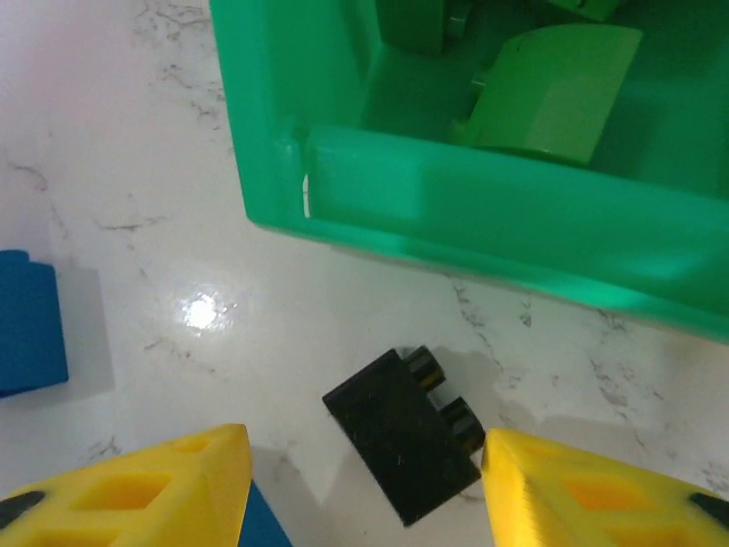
> If the green lego at (550, 88) were knocked directly away from the blue lego at (31, 335), would it slide toward the right or left edge of the picture?
right
> If one arm comes in from the left edge of the photo and another from the right, which arm is farther from the green lego at (550, 88), left or right?
left
